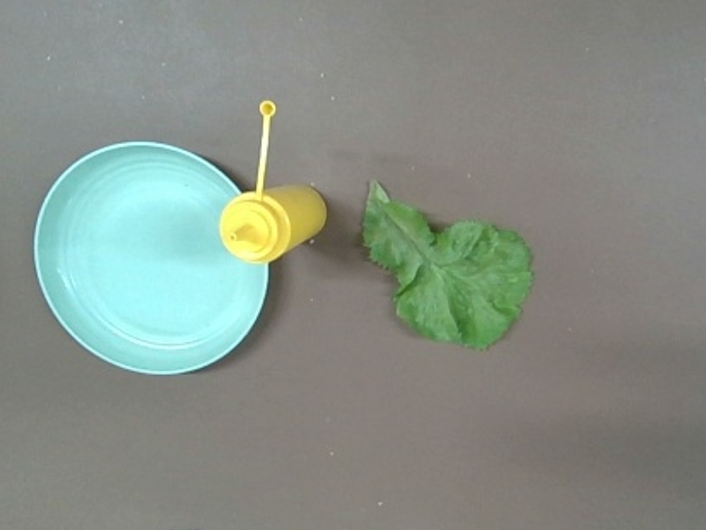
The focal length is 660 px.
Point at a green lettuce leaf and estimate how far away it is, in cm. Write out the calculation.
Location: (465, 274)
Endpoints: (366, 246), (522, 303)
Apparent span = sqrt((522 - 366)^2 + (303 - 246)^2) = 166 px
Physical span ≈ 14.4 cm
Distance from the camera = focal length * physical span / apparent span = 660 * 14.4 / 166 = 57.3 cm
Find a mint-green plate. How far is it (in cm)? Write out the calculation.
Location: (139, 277)
Endpoints: (105, 147), (188, 370)
Apparent span = sqrt((188 - 105)^2 + (370 - 147)^2) = 238 px
Physical span ≈ 19.8 cm
Distance from the camera = focal length * physical span / apparent span = 660 * 19.8 / 238 = 54.9 cm
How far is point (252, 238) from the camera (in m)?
0.42
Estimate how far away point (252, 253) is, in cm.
42.9
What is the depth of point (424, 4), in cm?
53.5
